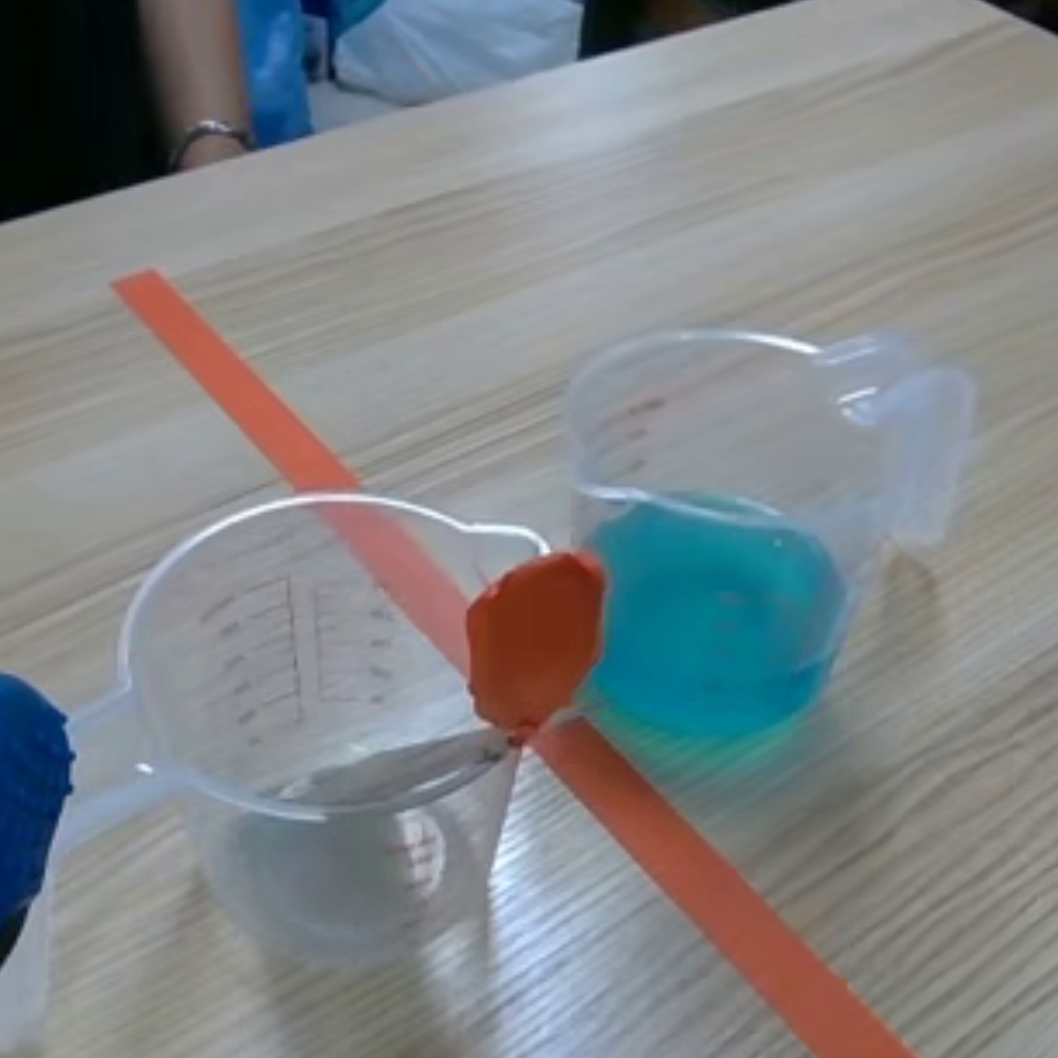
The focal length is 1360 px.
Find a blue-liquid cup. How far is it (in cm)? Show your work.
Location: (755, 465)
Edge pixels: (771, 337), (771, 724)
Size in the image = 724 − 337 = 387 px
Actual size ≈ 11.0 cm
Depth = focal length × actual size ÷ size in the image = 1360 × 11.0 ÷ 387 = 38.7 cm
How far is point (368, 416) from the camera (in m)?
0.489
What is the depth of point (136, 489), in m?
0.457
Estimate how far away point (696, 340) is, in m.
0.386
